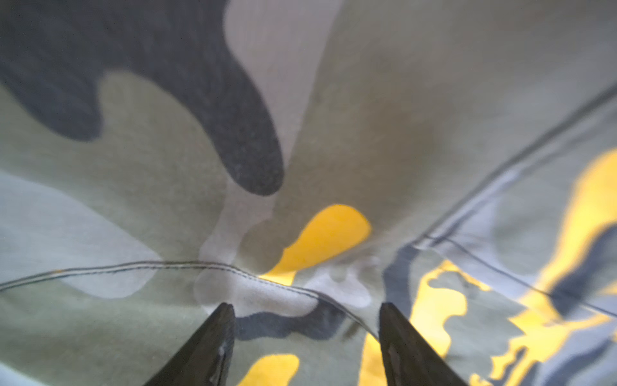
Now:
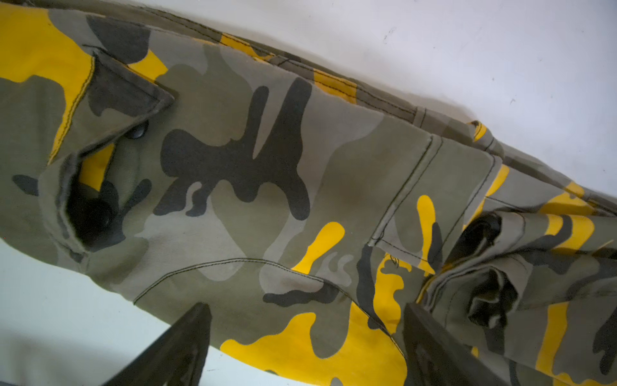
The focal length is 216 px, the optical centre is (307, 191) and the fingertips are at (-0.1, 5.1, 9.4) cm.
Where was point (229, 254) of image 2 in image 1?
[121, 255]
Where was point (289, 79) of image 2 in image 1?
out of view
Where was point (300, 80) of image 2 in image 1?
out of view
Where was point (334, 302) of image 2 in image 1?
[334, 339]
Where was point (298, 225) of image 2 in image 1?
[259, 205]
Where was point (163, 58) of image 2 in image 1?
out of view
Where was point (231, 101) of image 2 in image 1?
out of view
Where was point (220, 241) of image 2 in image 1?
[88, 229]
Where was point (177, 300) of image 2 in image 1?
[28, 332]
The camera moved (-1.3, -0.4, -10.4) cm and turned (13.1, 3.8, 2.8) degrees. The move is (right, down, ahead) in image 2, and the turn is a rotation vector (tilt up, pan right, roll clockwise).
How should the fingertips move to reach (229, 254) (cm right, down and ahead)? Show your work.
In image 1: (121, 255)
Lens distortion: small
Without the rotation = (121, 255) rotated by (-13.1, -3.8, -2.8) degrees = (76, 332)
Disparity in x = 76 − 229 = -153 px
Pixels from centre = 76 − 307 = -231 px
Depth = (focal length × move right − pixels from centre × move ahead) ÷ disparity = (216 × (-1.3) − (-231) × (-10.4)) ÷ (-153) = (-280.8 − 2402.4) ÷ (-153) = -2683.2 ÷ (-153) = 17.5 cm
Right of the camera ≈ -6.3 cm
Down from the camera ≈ 4.8 cm
From the fingertips = (right, down, depth) − fingertips = (-6.3, 4.8, 17.5) − (-0.1, 5.1, 9.4) = (-6.2, -0.3, 8.1) cm
Would closing now pinch that exact spot? no
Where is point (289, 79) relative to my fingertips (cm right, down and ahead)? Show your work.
In image 1: out of view, so can't triangulate
Depth by eye ≈ 13.4 cm
Right of the camera ≈ -1.1 cm
Down from the camera ≈ -6.5 cm
From the fingertips = (right, down, depth) − fingertips = (-1.1, -6.5, 13.4) − (-0.1, 5.1, 9.4) = (-1.0, -11.6, 4.0) cm
Would closing now pinch that exact spot? no
